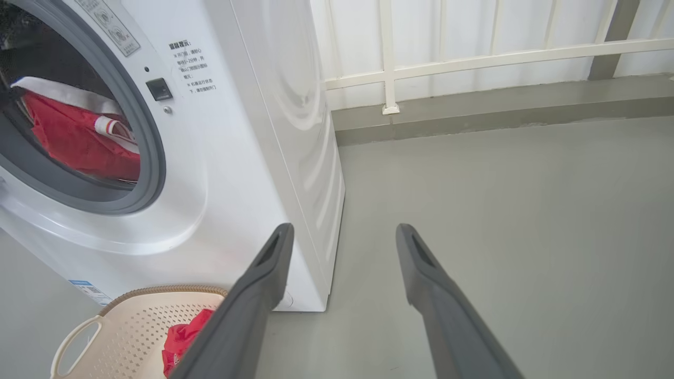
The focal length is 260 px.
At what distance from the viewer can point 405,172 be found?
31.51 inches

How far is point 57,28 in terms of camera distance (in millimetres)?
236

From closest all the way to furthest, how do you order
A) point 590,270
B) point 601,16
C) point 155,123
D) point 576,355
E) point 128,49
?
1. point 128,49
2. point 155,123
3. point 576,355
4. point 590,270
5. point 601,16

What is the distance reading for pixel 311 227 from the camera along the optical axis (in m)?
0.429

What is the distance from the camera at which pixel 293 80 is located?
38.8 centimetres

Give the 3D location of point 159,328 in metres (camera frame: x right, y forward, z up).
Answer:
(-0.347, 0.513, -0.282)

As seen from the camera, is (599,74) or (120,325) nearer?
(120,325)

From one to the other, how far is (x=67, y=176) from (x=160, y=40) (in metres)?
0.355

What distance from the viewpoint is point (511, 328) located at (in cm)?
40.4

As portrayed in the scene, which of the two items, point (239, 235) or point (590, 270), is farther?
point (590, 270)

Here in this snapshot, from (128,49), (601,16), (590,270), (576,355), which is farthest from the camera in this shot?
(601,16)

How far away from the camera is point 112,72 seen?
10.17 inches

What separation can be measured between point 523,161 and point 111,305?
103.5 cm

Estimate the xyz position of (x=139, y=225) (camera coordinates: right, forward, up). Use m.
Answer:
(-0.306, 0.408, -0.058)

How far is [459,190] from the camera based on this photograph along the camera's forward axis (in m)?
0.692

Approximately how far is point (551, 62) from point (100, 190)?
56.03 inches

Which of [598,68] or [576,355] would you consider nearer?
[576,355]

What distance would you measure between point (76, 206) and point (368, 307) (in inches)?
20.52

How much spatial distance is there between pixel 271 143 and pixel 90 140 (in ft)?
0.933

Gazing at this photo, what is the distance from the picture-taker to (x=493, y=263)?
1.650 feet

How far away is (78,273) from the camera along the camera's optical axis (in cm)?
50.9

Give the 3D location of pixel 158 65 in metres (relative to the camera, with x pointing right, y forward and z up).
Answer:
(-0.170, 0.249, 0.122)

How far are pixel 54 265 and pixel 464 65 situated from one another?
1235 millimetres
